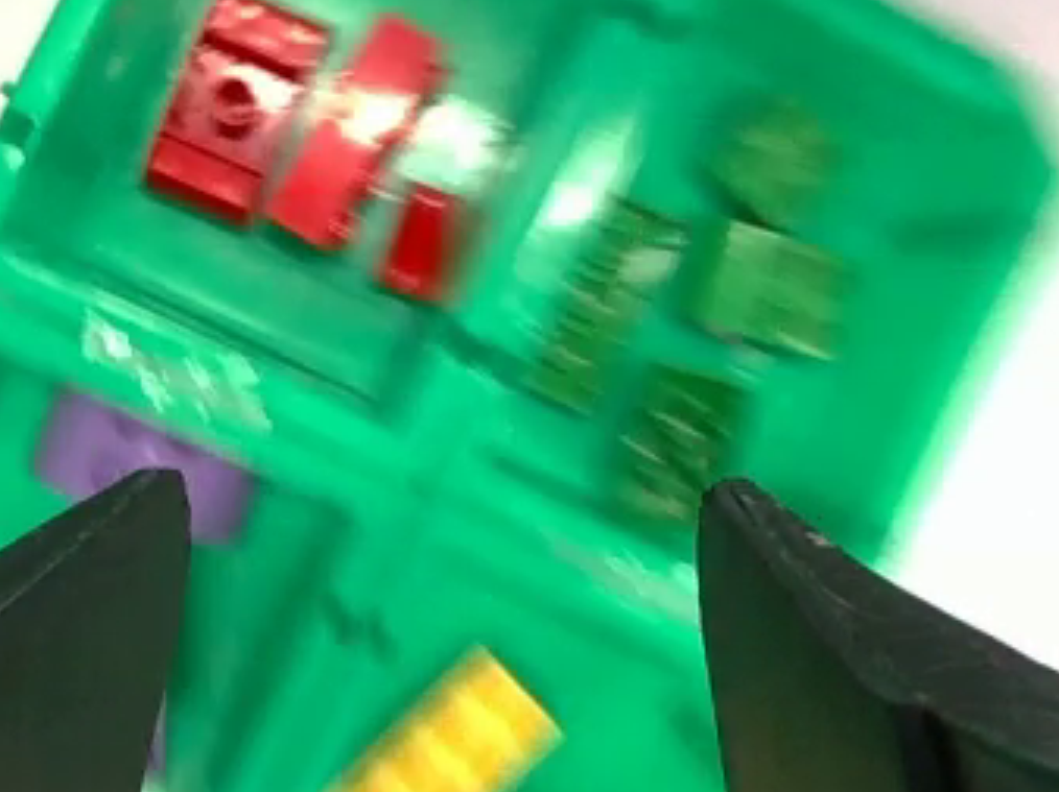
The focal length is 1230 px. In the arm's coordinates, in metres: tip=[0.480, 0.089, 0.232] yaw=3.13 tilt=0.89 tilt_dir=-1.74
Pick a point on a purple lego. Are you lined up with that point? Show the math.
Purple lego: at (92, 446)
Where the gripper would land if it went straight down: (344, 433)
Offset right in the picture ≈ -0.064 m
Offset up in the picture ≈ -0.007 m
Picture right, in the arm's axes = (cos(yaw), sin(yaw)) = (cos(3.13), sin(3.13)) = (-1.000, 0.012)
Picture up, in the arm's axes = (-sin(yaw), cos(yaw)) = (-0.012, -1.000)
Move = offset right · picture right + offset up · picture up = -0.064 · (-1.000, 0.012) + (-0.007) · (-0.012, -1.000) = (0.064, 0.006) m
New position = tip + move = (0.480, 0.089) + (0.064, 0.006) = (0.544, 0.095) m
Length of the move = √(0.064² + 0.006²) = 0.064 m
Lined up (within 0.02 m)? 0.064 ≥ 0.02, so no
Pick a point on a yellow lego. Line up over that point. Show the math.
Yellow lego: at (468, 743)
Where the gripper would land if it went straight down: (344, 433)
Offset right in the picture ≈ 0.042 m
Offset up in the picture ≈ -0.096 m
Picture right, in the arm's axes = (cos(yaw), sin(yaw)) = (cos(3.13), sin(3.13)) = (-1.000, 0.012)
Picture up, in the arm's axes = (-sin(yaw), cos(yaw)) = (-0.012, -1.000)
Move = offset right · picture right + offset up · picture up = 0.042 · (-1.000, 0.012) + (-0.096) · (-0.012, -1.000) = (-0.041, 0.097) m
New position = tip + move = (0.480, 0.089) + (-0.041, 0.097) = (0.439, 0.186) m
Length of the move = √((-0.041)² + 0.097²) = 0.105 m
Lined up before the move (within 0.02 m)? 0.105 ≥ 0.02, so no
